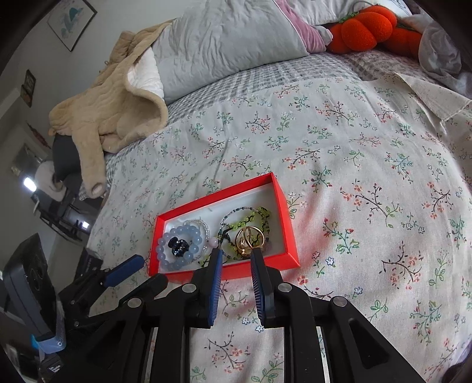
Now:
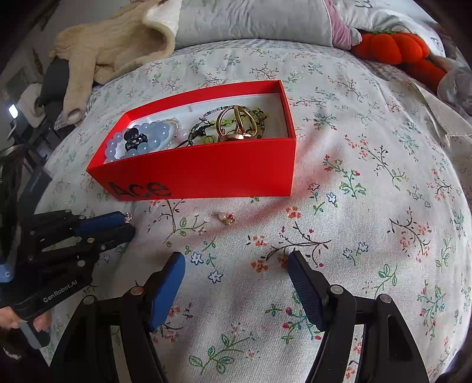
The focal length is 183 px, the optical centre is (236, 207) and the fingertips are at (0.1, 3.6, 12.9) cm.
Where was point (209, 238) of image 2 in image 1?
[251, 306]
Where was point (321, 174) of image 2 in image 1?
[321, 241]
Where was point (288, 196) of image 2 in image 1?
[298, 267]
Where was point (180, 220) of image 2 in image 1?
[229, 296]
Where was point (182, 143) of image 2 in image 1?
[214, 249]
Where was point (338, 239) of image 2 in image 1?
[338, 289]
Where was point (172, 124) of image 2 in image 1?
[200, 226]
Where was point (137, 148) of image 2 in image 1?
[183, 256]
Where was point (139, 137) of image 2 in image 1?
[181, 244]
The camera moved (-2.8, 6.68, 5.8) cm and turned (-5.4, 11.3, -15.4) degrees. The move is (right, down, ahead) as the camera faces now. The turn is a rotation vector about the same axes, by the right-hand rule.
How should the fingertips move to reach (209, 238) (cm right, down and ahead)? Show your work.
Match in image 1: (251, 306)
Lens distortion: too large to triangulate
Depth by eye ≈ 13.2 cm
Right of the camera = (x - centre x) · depth / focal length = (209 - 236) · 13.2 / 183 = -1.9 cm
Down from the camera = (y - centre y) · depth / focal length = (238 - 207) · 13.2 / 183 = 2.2 cm
From the fingertips = (right, down, depth) - fingertips = (-1.9, 2.2, 13.2) - (0.1, 3.6, 12.9) = (-2.0, -1.4, 0.3) cm
Would the fingertips close on that exact spot? maybe
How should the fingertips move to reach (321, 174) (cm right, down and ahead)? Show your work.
Match in image 1: (321, 241)
Lens distortion: too large to triangulate
Depth by eye ≈ 14.5 cm
Right of the camera ≈ 7.4 cm
Down from the camera ≈ -2.9 cm
From the fingertips = (right, down, depth) - fingertips = (7.4, -2.9, 14.5) - (0.1, 3.6, 12.9) = (7.3, -6.5, 1.6) cm
Would the fingertips close on that exact spot? no
